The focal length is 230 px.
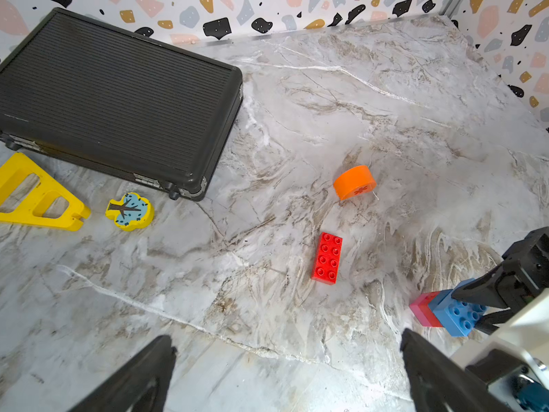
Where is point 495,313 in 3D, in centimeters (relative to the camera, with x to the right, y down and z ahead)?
(24.2, 11.0, 23.5)

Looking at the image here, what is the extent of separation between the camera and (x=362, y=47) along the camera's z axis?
54.5cm

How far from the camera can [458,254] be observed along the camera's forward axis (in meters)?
0.361

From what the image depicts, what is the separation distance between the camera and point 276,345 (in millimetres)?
290

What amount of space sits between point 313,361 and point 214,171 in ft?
0.932

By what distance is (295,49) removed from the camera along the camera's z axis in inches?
20.29

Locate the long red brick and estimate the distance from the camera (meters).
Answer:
(326, 259), 0.319 meters

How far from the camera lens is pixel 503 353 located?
0.478ft

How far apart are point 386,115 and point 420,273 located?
0.299 meters

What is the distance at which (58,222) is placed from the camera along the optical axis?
313 mm

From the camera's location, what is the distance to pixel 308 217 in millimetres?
362

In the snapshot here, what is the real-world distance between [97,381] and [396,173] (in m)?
0.506

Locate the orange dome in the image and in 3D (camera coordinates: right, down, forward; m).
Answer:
(354,182), at (0.126, -0.034, 0.357)

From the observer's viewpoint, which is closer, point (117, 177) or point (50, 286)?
point (50, 286)

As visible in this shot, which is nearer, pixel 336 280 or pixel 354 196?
pixel 336 280

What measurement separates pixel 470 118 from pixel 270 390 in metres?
0.623

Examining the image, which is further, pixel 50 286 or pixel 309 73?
pixel 309 73

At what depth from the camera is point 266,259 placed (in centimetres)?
33.1

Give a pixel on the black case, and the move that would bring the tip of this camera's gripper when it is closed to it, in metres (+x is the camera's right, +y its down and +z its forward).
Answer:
(104, 93), offset (-0.237, -0.198, 0.244)

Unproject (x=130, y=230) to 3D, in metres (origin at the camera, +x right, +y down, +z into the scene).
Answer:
(-0.195, 0.031, 0.328)
